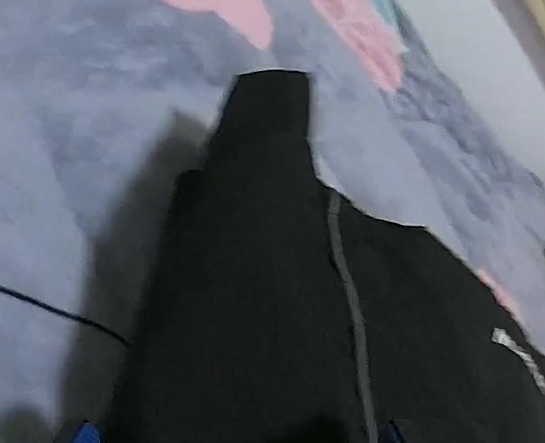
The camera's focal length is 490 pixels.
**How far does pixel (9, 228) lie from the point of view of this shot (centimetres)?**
15 cm.

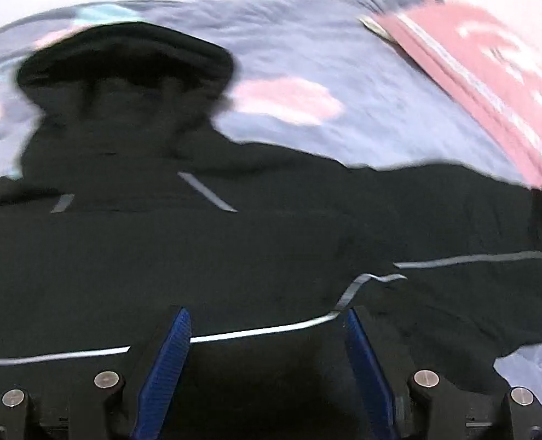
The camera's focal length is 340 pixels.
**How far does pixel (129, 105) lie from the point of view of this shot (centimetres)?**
36 cm.

